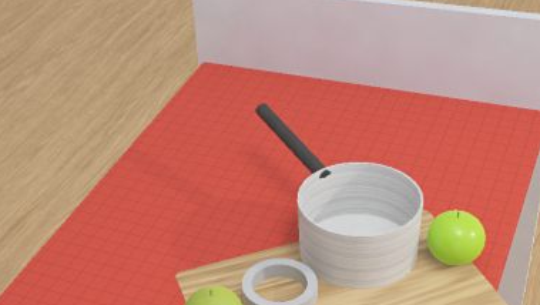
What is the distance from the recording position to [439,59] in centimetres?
166.1

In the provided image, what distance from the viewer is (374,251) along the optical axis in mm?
1251

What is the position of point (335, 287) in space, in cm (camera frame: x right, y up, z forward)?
(9.0, -18.6, 129.5)

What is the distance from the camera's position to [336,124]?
5.367 feet

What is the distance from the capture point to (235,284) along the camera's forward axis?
130.4cm

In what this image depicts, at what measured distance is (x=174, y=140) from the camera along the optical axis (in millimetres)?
1615

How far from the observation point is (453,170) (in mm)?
1513

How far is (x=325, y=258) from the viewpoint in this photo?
127.9cm

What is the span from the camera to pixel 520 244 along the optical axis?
1812mm

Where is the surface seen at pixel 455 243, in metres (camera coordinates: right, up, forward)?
(0.247, -0.122, 1.283)

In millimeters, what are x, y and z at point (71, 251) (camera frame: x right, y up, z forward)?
(-297, -149, 1374)

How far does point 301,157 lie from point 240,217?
0.447 ft

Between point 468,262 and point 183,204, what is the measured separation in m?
0.440

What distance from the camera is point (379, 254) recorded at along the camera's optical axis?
4.121 ft
